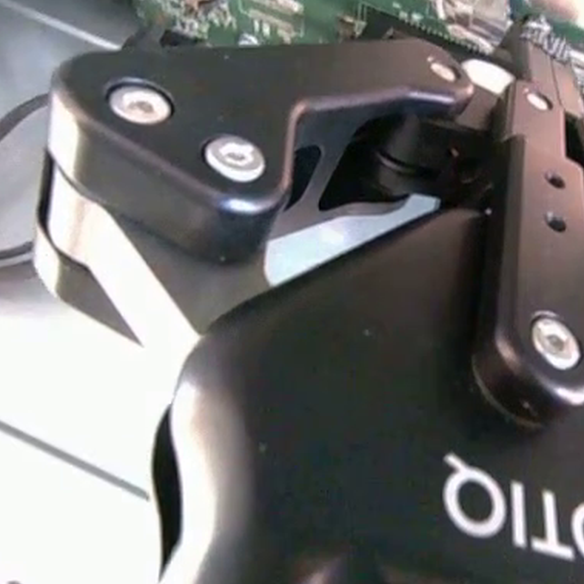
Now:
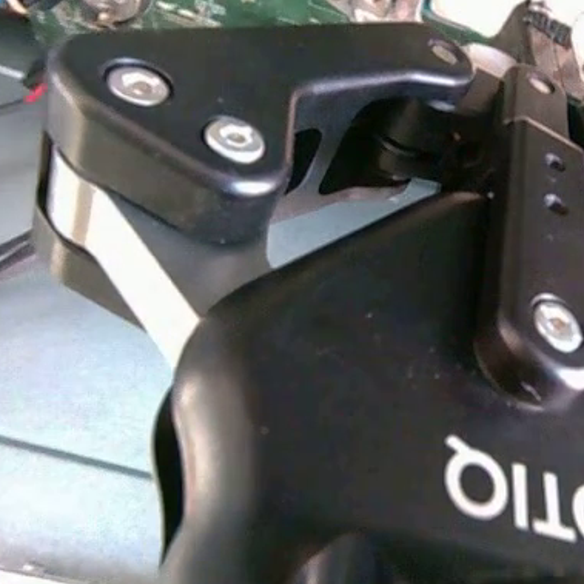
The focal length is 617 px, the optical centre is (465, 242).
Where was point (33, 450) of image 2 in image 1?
[47, 452]
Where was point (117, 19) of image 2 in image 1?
out of view
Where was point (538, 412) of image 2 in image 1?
moved
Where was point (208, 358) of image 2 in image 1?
on the gripper
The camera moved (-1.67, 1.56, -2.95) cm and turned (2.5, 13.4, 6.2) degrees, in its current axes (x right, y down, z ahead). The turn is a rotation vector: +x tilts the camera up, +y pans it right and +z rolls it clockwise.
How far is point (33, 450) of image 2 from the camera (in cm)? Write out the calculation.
Match in image 1: (47, 452)
Lens distortion: too large to triangulate
Depth by eye ~ 13.5 cm
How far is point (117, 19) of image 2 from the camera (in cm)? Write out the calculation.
Match in image 1: out of view, so can't triangulate
Depth by eye ~ 19.0 cm
